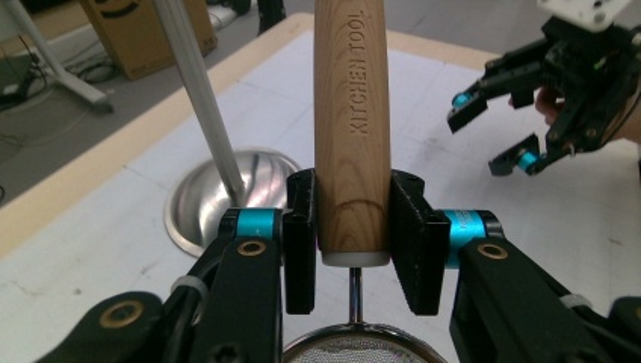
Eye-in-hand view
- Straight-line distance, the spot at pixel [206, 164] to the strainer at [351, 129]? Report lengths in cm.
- Approx. 30.4 cm
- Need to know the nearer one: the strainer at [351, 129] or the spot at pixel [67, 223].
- The strainer at [351, 129]
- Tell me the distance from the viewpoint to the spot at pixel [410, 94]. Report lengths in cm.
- Approx. 45.5 cm
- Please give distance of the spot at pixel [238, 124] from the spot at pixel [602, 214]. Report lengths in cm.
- Approx. 40.9 cm
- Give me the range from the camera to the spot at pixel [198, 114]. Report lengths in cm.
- Approx. 26.0 cm
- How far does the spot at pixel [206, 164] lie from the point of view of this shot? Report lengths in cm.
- Approx. 36.4 cm
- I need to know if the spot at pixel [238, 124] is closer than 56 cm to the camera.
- Yes
